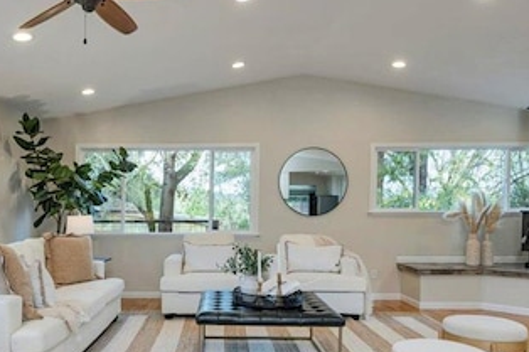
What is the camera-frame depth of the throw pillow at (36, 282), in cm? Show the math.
Edge pixels: (30, 256), (40, 308)
Real span across the line of sight ≈ 38.8 cm
Span in the image = √((40 − 30)² + (308 − 256)²) = 53 px
Focal length ≈ 460 px
Distance = focal length × real span / span in the image = 460 × 38.8 / 53 = 336.8 cm
